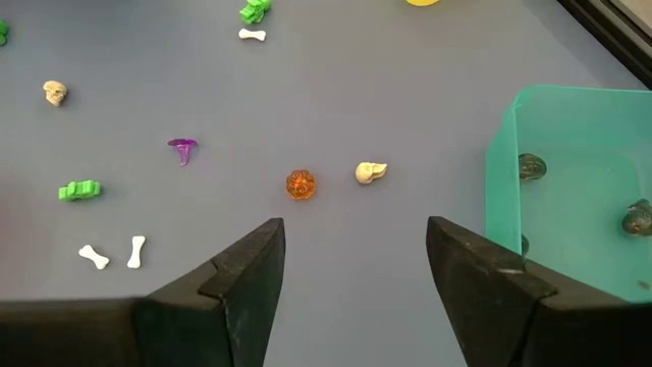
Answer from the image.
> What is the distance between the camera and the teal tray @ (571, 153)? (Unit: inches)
10.0 inches.
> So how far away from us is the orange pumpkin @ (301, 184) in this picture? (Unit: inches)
10.1 inches.
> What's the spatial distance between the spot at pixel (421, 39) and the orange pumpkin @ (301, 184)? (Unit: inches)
6.8 inches.
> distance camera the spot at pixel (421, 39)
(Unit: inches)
11.7 inches.
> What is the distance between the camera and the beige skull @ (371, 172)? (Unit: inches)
9.9 inches.
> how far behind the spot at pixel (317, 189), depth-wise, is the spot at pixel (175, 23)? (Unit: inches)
2.6 inches.
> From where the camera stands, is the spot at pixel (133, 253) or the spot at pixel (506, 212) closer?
The spot at pixel (506, 212).
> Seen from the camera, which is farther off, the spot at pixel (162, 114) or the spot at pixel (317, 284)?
The spot at pixel (162, 114).
